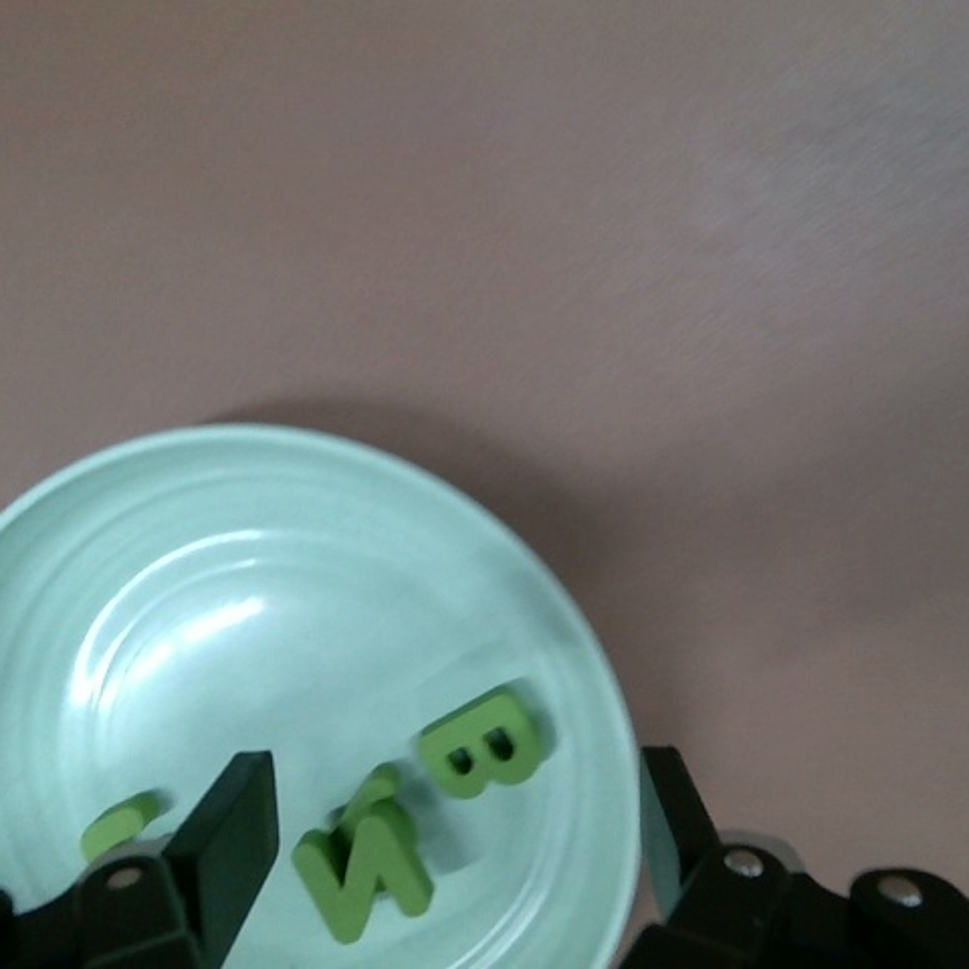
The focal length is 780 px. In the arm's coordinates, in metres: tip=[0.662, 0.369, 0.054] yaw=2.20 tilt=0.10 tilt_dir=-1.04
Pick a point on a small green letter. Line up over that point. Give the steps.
Small green letter: pixel (487, 741)
Where the gripper would land: (486, 692)
Gap right in the picture ≈ 0.001 m
Gap up in the picture ≈ -0.014 m
Picture right, in the arm's axes = (cos(yaw), sin(yaw)) = (cos(2.20), sin(2.20)) = (-0.589, 0.808)
Picture up, in the arm's axes = (-sin(yaw), cos(yaw)) = (-0.808, -0.589)
Move = gap right × picture right + gap up × picture up = 0.001 × (-0.589, 0.808) + (-0.014) × (-0.808, -0.589) = (0.011, 0.009) m
Goal = tip + move = (0.662, 0.369) + (0.011, 0.009) = (0.673, 0.378) m
Distance to move = √(0.011² + 0.009²) = 0.014 m
Already lined up (within 0.02 m)? 0.014 < 0.02, so yes
